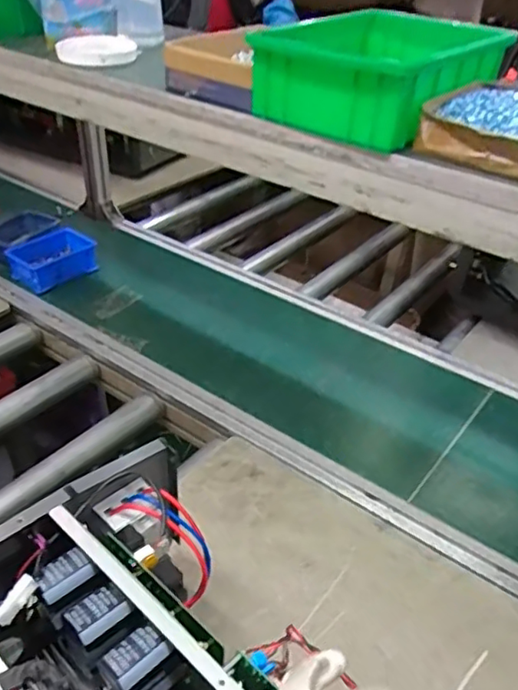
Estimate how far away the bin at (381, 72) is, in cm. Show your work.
Endpoints: (245, 38), (497, 78)
Physical size ~ 26.4 cm
Size in the image = sqrt((497 - 245)**2 + (78 - 38)**2) = 255 px
Focal length ~ 590 px
Distance = focal length * physical size / size in the image = 590 * 26.4 / 255 = 61.1 cm
